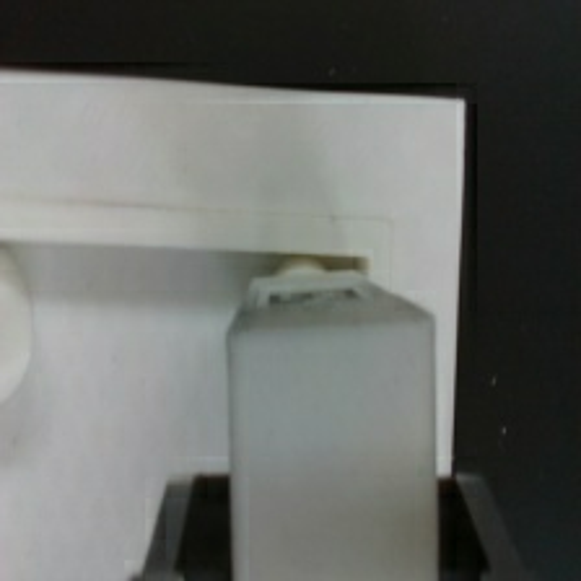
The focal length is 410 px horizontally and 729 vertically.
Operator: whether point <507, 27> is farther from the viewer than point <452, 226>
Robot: yes
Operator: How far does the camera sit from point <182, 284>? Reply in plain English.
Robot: Roughly 15.0 centimeters.
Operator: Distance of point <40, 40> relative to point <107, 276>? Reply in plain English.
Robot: ~5.1 centimeters
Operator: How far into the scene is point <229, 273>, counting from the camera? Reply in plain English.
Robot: Around 14.9 centimeters.
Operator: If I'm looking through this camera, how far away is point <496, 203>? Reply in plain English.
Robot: Roughly 15.0 centimeters.
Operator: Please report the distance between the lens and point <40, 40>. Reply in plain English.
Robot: 14.4 centimeters or so.
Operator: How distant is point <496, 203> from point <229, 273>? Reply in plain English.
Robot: Roughly 9.8 centimeters.
